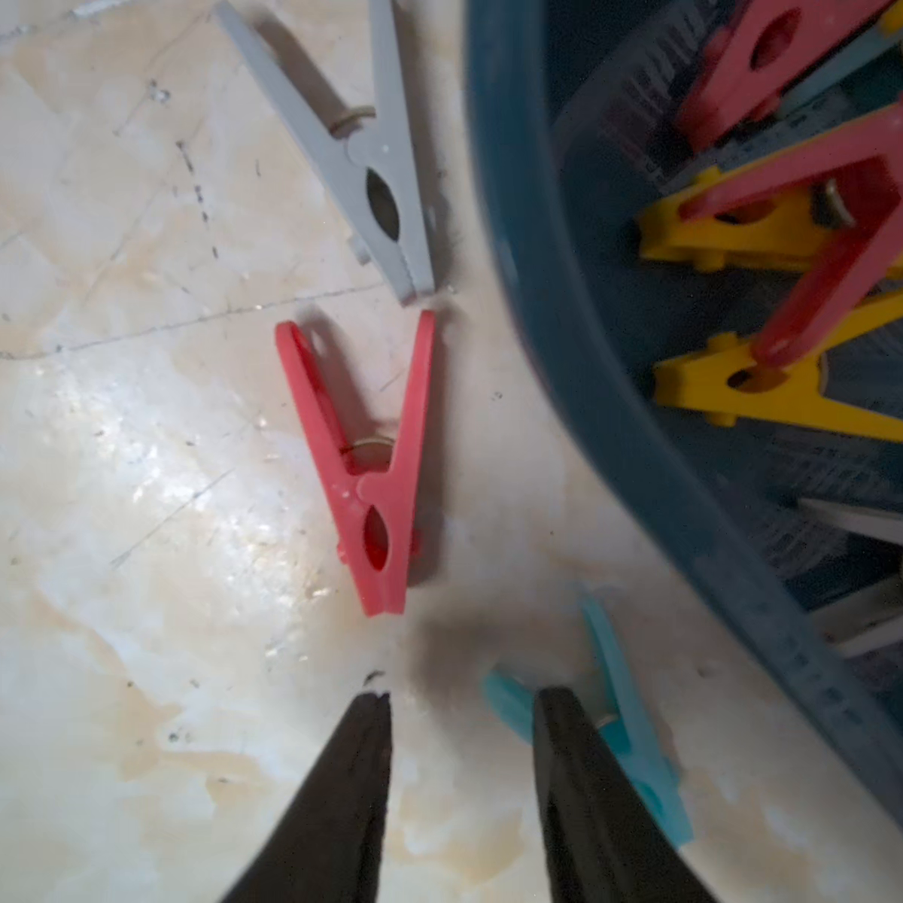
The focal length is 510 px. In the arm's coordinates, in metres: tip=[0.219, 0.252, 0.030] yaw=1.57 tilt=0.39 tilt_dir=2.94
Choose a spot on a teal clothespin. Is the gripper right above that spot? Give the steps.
Teal clothespin: at (630, 735)
Going straight down, the gripper lands at: (452, 675)
Gap right in the image: about 0.039 m
Gap up in the image: about -0.011 m
Image right, in the arm's axes = (cos(yaw), sin(yaw)) = (cos(1.57), sin(1.57)) = (0.001, 1.000)
Image up, in the arm's axes = (-sin(yaw), cos(yaw)) = (-1.000, 0.001)
Move = gap right * image right + gap up * image up = 0.039 * (0.001, 1.000) + (-0.011) * (-1.000, 0.001) = (0.011, 0.039) m
Target = tip + move = (0.219, 0.252) + (0.011, 0.039) = (0.230, 0.291) m
Length of the move = sqrt(0.011^2 + 0.039^2) = 0.041 m
Lined up (within 0.02 m)? 0.041 >= 0.02, so no
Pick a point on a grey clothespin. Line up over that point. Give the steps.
Grey clothespin: at (364, 158)
Going straight down, the gripper lands at: (452, 675)
Gap right in the image: about -0.018 m
Gap up in the image: about 0.098 m
Image right, in the arm's axes = (cos(yaw), sin(yaw)) = (cos(1.57), sin(1.57)) = (0.001, 1.000)
Image up, in the arm's axes = (-sin(yaw), cos(yaw)) = (-1.000, 0.001)
Move = gap right * image right + gap up * image up = -0.018 * (0.001, 1.000) + 0.098 * (-1.000, 0.001) = (-0.098, -0.018) m
Target = tip + move = (0.219, 0.252) + (-0.098, -0.018) = (0.121, 0.234) m
Length of the move = sqrt((-0.098)^2 + (-0.018)^2) = 0.100 m
Lined up before the move (within 0.02 m)? 0.100 >= 0.02, so no
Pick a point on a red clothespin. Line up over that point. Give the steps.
Red clothespin: at (369, 497)
Going straight down, the gripper lands at: (452, 675)
Gap right in the image: about -0.017 m
Gap up in the image: about 0.041 m
Image right, in the arm's axes = (cos(yaw), sin(yaw)) = (cos(1.57), sin(1.57)) = (0.001, 1.000)
Image up, in the arm's axes = (-sin(yaw), cos(yaw)) = (-1.000, 0.001)
Move = gap right * image right + gap up * image up = -0.017 * (0.001, 1.000) + 0.041 * (-1.000, 0.001) = (-0.041, -0.017) m
Target = tip + move = (0.219, 0.252) + (-0.041, -0.017) = (0.178, 0.235) m
Length of the move = sqrt((-0.041)^2 + (-0.017)^2) = 0.044 m
Lined up before the move (within 0.02 m)? 0.044 >= 0.02, so no
